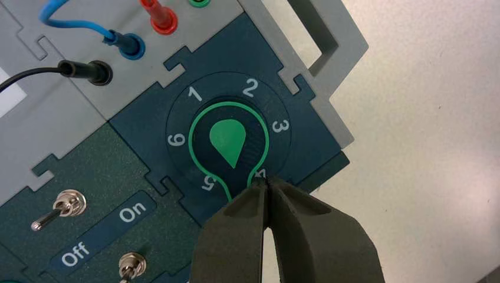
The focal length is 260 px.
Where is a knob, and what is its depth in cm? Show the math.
Pixel: (229, 148)
Opposite edges: (201, 111), (256, 170)
Span in the image = √((256 - 201)² + (170 - 111)²) = 81 px
Real span ≈ 4.2 cm
Depth = focal length × real span / span in the image = 260 × 4.2 / 81 = 13.5 cm
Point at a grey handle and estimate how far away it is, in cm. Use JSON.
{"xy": [330, 47], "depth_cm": 15.6}
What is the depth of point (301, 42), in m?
0.228
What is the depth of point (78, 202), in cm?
14.8
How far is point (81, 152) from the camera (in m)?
0.147
